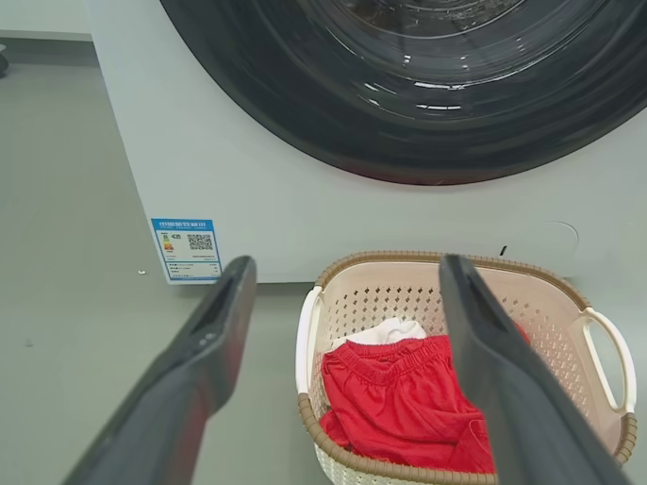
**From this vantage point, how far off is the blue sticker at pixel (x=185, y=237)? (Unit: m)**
around 0.543 meters

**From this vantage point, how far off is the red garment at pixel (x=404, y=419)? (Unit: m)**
around 0.464 meters

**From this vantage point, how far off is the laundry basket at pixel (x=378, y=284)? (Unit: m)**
around 0.516 meters

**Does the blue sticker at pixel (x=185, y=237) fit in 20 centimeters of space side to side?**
yep

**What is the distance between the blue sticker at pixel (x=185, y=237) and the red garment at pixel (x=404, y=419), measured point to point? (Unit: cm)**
around 32.3 centimeters

